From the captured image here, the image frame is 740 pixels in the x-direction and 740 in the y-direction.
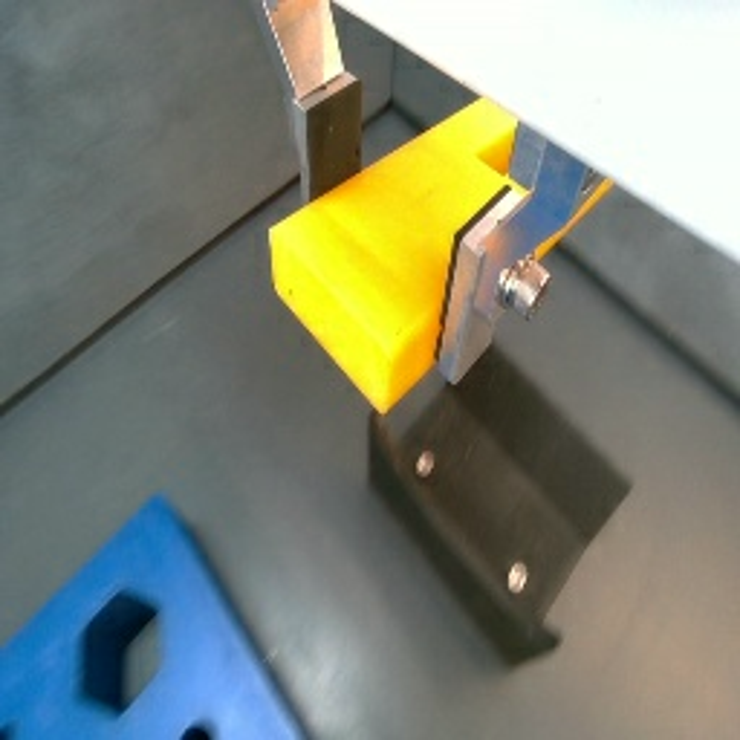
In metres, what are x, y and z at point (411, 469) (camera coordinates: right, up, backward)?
(0.033, -0.048, -0.301)

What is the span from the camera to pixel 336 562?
0.285 m

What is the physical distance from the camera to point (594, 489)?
0.900ft

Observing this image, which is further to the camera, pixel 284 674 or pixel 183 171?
pixel 183 171

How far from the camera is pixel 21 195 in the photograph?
1.031ft

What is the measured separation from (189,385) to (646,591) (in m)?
0.323

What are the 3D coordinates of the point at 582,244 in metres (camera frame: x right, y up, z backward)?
(0.180, 0.079, -0.366)

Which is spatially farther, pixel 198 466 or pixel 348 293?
pixel 198 466

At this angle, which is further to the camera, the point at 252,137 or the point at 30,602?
the point at 252,137

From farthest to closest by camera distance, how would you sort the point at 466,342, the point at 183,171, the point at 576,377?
1. the point at 183,171
2. the point at 576,377
3. the point at 466,342

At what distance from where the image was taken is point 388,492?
27.4cm

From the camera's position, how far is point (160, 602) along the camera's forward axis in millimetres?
229

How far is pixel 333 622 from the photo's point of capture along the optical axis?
271mm

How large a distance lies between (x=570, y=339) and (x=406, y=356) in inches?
10.71

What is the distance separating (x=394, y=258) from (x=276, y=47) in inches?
2.24

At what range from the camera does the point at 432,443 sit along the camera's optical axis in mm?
309

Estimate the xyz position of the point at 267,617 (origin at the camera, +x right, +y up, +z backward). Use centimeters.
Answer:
(-5.7, -11.1, -27.3)

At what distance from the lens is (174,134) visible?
0.358m

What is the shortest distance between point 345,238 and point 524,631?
0.164m

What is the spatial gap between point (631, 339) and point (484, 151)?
24.2 centimetres

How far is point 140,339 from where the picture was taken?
353mm

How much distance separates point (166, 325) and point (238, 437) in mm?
100

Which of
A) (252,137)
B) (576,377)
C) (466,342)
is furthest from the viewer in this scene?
(252,137)
